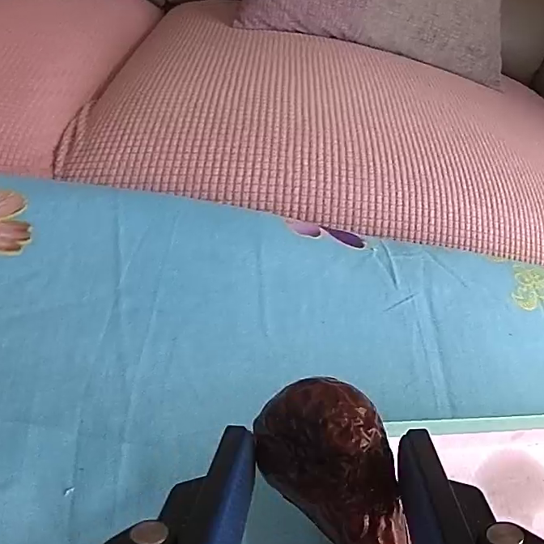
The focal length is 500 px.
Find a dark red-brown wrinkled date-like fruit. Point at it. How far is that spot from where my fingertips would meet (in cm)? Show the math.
Where the fingertips would meet: pixel (319, 439), depth: about 13.1 cm
Dark red-brown wrinkled date-like fruit: pixel (337, 473), depth: about 11.4 cm
Ahead = object depth - fingertip depth = 11.4 - 13.1 = -1.7 cm
Right of the fingertips: about 0.4 cm
Down from the fingertips: about 0.4 cm
Distance = sqrt(ahead^2 + right^2 + down^2) = sqrt((-1.7)^2 + 0.4^2 + 0.4^2) = 1.8 cm
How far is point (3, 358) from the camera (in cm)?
21.8
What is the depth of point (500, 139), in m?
0.54
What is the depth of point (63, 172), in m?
0.37
